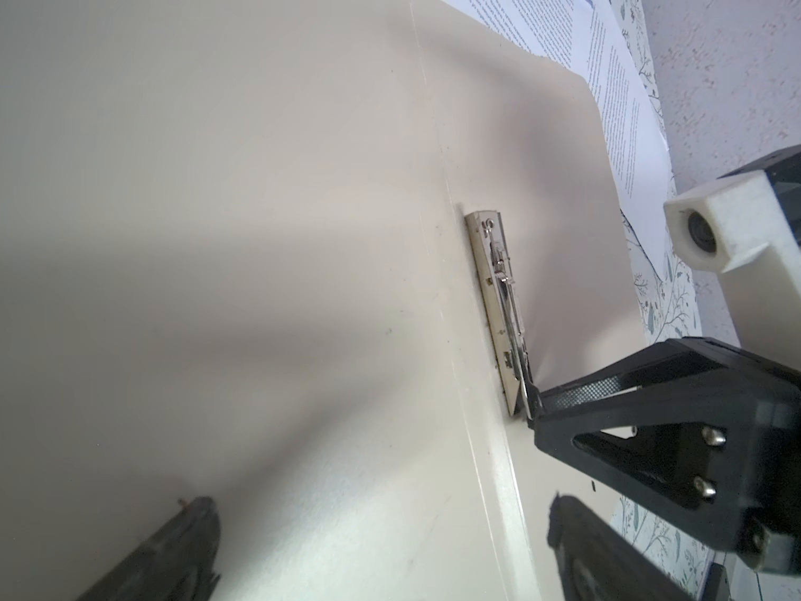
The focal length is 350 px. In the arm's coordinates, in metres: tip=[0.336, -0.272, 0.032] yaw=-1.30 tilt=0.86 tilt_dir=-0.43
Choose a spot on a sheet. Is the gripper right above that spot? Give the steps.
Sheet: pixel (568, 31)
Where the gripper would land: (327, 489)
Error right in the image ≈ 0.225 m
Error up in the image ≈ 0.307 m
Image right, in the arm's axes = (cos(yaw), sin(yaw)) = (cos(-1.30), sin(-1.30)) = (0.267, -0.964)
Image up, in the arm's axes = (-sin(yaw), cos(yaw)) = (0.964, 0.267)
Move = error right × image right + error up × image up = 0.225 × (0.267, -0.964) + 0.307 × (0.964, 0.267) = (0.356, -0.135) m
Target = tip + move = (0.336, -0.272) + (0.356, -0.135) = (0.692, -0.407) m
Distance to move = √(0.356² + (-0.135)²) = 0.381 m
Lined up (within 0.02 m)? 0.381 ≥ 0.02, so no
